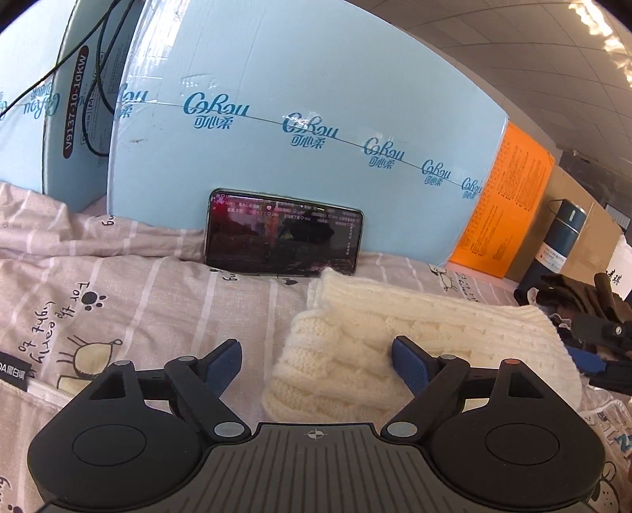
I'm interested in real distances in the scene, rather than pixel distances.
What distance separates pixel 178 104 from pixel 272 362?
0.210m

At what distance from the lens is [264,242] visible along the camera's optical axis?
269 mm

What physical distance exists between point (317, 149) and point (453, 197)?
21.7 cm

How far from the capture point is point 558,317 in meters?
0.348

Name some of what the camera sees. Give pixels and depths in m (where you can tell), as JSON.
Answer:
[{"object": "blue box", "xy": [316, 99], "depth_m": 0.233}, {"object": "phone", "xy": [283, 233], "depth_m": 0.276}, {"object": "cream sweater", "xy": [355, 349]}]

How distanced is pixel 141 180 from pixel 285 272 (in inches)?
6.36

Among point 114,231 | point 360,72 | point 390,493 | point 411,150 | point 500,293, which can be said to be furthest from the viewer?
point 500,293

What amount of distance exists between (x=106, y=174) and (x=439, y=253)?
0.498 metres

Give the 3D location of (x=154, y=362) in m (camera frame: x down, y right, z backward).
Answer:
(0.053, -0.095, -0.148)

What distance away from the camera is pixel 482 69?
3036mm

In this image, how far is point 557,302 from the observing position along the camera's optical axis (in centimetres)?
36.4

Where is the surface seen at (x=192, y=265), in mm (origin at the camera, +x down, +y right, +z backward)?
(-5, -100, -223)

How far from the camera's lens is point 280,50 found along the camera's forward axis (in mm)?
195

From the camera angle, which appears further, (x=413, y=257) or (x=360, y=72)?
(x=413, y=257)

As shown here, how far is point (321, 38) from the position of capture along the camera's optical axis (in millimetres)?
199

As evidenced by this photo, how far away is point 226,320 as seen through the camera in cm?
19.7

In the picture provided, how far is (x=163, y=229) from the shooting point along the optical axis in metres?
0.240

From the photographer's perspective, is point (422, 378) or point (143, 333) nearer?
point (422, 378)
